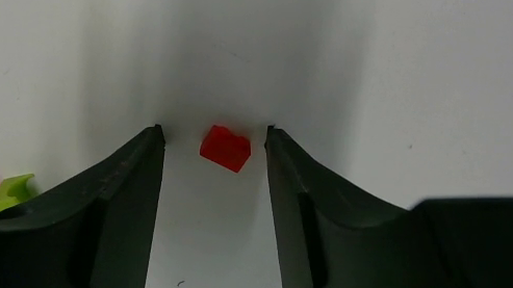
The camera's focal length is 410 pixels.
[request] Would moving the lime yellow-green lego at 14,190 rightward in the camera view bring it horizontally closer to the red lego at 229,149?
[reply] Yes.
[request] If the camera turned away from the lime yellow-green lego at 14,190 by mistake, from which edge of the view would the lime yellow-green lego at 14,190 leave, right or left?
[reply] Left.
